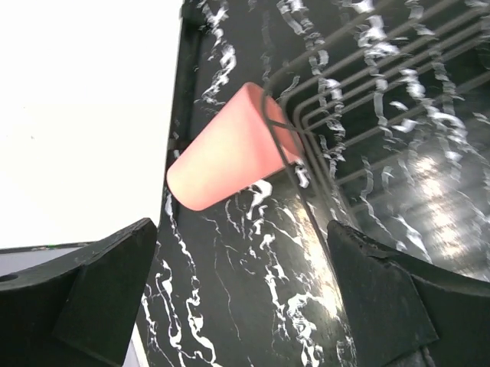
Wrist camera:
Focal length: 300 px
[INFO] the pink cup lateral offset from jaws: 1.0cm to the left
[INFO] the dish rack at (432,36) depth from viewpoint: 27.0cm
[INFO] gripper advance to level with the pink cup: 11.8cm
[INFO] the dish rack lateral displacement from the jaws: 17.2cm to the right
